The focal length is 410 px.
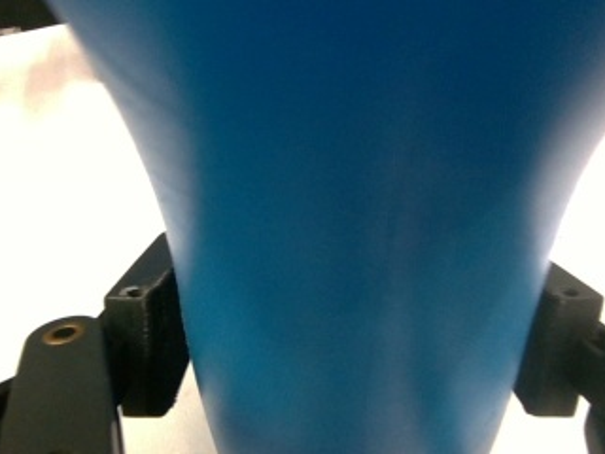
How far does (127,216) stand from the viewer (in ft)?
0.698

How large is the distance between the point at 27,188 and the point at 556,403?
0.268 meters

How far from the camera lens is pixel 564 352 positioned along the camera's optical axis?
7.0cm

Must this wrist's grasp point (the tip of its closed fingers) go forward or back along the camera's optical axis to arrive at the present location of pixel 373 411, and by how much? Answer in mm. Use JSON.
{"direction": "back", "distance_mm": 53}

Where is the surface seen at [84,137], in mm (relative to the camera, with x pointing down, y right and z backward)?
(-62, -150, -278)

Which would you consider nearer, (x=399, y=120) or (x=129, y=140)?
(x=399, y=120)

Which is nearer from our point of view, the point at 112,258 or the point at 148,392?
the point at 148,392

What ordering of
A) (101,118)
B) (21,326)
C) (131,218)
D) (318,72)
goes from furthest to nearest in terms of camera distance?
(101,118) → (131,218) → (21,326) → (318,72)

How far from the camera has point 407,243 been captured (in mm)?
44

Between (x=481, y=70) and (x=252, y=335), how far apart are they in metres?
0.041

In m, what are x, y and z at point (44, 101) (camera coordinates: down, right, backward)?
(-0.101, -0.208, -0.323)

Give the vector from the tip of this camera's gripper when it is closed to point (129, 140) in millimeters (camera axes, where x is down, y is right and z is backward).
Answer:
(-64, -121, -158)

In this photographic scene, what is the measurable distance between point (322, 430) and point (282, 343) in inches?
0.71

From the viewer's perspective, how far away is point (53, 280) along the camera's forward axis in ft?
0.595

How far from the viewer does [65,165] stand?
252mm

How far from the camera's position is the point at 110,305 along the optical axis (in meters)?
0.070

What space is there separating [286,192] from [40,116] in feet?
1.111

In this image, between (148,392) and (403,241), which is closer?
(403,241)

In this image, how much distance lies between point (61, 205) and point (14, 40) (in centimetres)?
35.5

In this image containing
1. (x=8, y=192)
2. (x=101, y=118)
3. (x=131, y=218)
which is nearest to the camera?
(x=131, y=218)

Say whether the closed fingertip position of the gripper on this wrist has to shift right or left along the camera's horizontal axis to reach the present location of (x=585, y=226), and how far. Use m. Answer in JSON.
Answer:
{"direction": "right", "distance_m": 0.127}

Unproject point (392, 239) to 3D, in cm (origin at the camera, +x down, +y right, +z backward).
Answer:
(0.1, 0.9, -4.4)

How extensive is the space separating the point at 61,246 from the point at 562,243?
23.6 centimetres

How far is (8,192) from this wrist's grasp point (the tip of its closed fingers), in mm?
217

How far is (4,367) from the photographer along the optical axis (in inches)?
5.91

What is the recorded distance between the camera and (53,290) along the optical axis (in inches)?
7.00

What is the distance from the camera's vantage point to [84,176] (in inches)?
9.53
